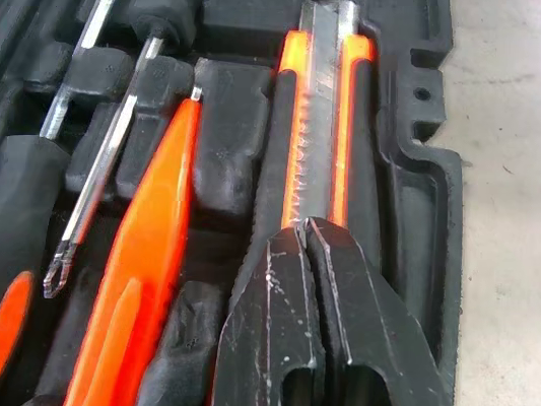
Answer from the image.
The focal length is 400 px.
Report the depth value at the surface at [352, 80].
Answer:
around 12.4 centimetres
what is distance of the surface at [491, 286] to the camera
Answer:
around 10.7 centimetres
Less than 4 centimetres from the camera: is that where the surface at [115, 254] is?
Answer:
nope
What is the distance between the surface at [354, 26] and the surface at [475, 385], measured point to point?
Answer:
around 11.3 centimetres
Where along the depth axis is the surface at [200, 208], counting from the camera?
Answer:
around 10.9 centimetres
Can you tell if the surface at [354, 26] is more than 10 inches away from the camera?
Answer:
nope
